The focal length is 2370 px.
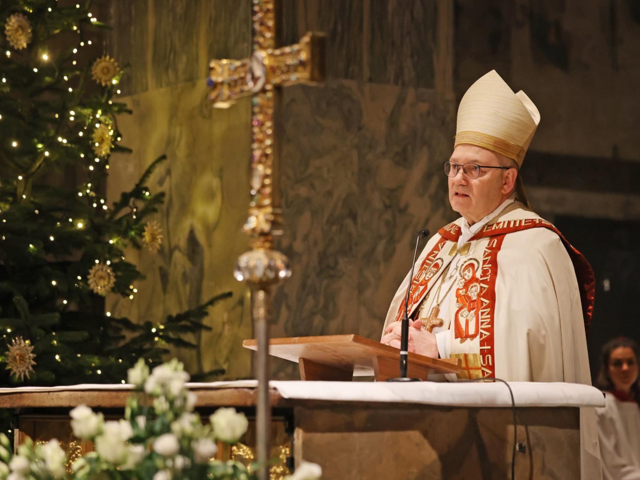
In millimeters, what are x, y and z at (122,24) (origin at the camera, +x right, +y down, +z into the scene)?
(-1295, -1413, 15503)

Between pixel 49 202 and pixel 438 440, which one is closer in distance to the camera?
pixel 438 440

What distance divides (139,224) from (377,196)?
8.35 ft

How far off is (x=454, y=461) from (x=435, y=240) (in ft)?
10.9

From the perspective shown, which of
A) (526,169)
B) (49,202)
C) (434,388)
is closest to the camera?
(434,388)

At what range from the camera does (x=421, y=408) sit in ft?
20.7

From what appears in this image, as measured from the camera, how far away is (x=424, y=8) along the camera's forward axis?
48.0ft

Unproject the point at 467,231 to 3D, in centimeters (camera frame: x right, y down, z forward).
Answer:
(57, -3, 912)

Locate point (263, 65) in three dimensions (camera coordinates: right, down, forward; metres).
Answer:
(-0.13, -0.39, 5.35)

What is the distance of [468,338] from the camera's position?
26.8 feet

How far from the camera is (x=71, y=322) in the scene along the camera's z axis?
1178cm

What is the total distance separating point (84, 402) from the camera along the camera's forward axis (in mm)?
6552

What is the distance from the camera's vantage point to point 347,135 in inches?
547

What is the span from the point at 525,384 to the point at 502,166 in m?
2.27

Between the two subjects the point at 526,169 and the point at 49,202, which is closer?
the point at 49,202

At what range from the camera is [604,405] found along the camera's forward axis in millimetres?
6884

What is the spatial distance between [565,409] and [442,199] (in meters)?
7.60

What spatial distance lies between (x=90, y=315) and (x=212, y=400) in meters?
6.02

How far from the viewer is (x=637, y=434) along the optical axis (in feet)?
52.5

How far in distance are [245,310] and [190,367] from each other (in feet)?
2.59

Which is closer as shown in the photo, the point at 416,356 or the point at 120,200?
the point at 416,356

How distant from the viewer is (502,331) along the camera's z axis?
799cm

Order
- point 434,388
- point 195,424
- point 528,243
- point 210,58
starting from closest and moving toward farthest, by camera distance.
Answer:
point 195,424 → point 434,388 → point 528,243 → point 210,58
